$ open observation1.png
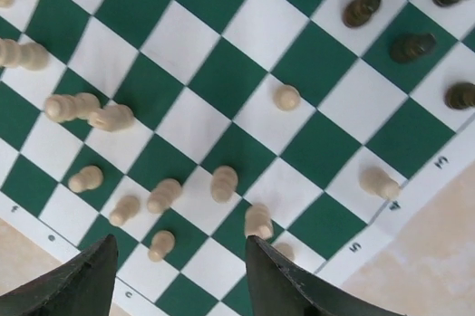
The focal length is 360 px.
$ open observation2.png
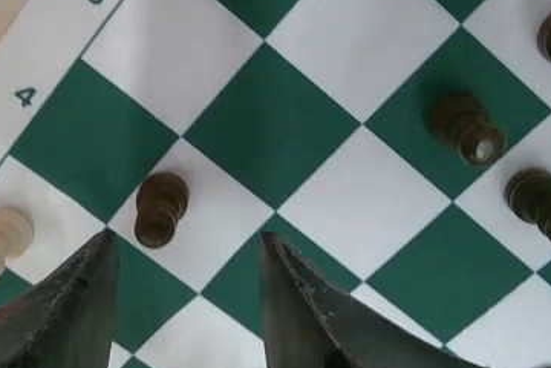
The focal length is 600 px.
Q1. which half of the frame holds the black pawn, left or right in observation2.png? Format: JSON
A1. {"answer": "left"}

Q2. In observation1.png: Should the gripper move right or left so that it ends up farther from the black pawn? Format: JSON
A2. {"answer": "left"}

